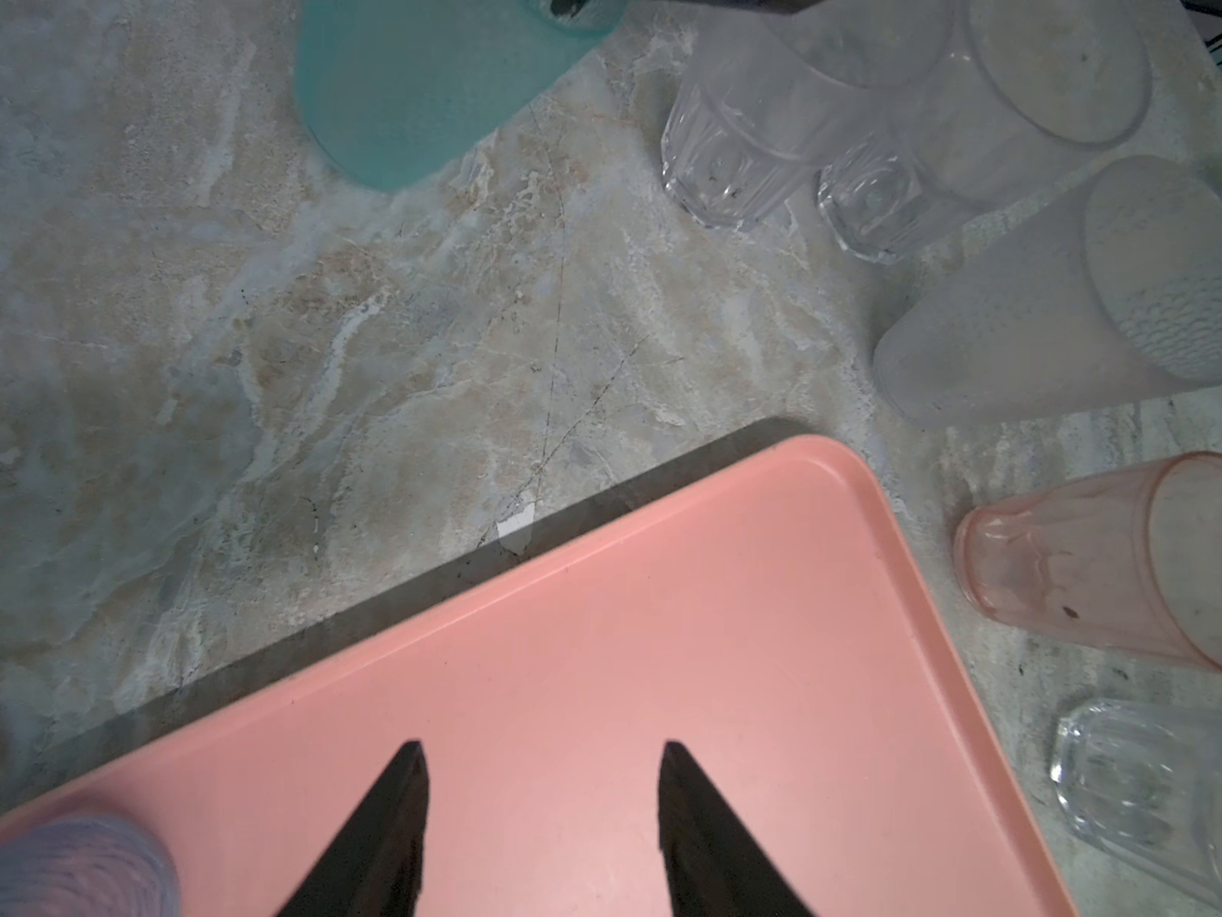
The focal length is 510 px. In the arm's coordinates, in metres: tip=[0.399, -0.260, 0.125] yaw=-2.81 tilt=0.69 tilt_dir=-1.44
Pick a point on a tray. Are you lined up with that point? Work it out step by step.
Tray: pixel (733, 625)
Going straight down, the gripper lands at: (498, 663)
Error right in the image: about 0.102 m
Error up in the image: about 0.011 m
Image right, in the arm's axes = (cos(yaw), sin(yaw)) = (cos(-2.81), sin(-2.81)) = (-0.946, -0.326)
Image up, in the arm's axes = (-sin(yaw), cos(yaw)) = (0.326, -0.946)
Move = error right * image right + error up * image up = 0.102 * (-0.946, -0.326) + 0.011 * (0.326, -0.946) = (-0.093, -0.044) m
Target = tip + move = (0.399, -0.260) + (-0.093, -0.044) = (0.306, -0.304) m
Length of the move = sqrt((-0.093)^2 + (-0.044)^2) = 0.103 m
Lined up (within 0.02 m)? 0.103 >= 0.02, so no
